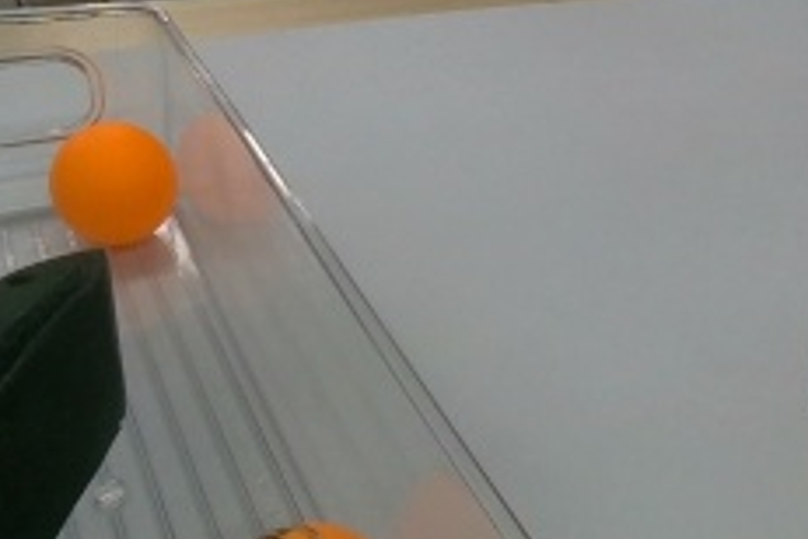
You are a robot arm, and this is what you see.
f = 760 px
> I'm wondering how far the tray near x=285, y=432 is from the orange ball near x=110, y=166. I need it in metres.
0.098 metres
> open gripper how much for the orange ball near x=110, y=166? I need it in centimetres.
3.8 centimetres
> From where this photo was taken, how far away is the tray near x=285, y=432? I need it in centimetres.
21.4 centimetres
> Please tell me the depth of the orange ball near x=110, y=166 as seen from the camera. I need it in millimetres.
234 millimetres
